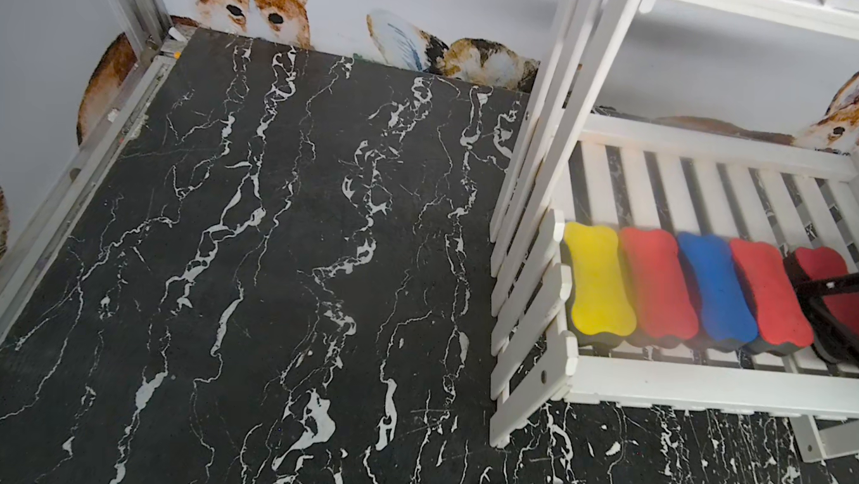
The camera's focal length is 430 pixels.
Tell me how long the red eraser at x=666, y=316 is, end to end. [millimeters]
about 67 mm
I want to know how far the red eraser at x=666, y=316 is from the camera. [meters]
about 0.24 m
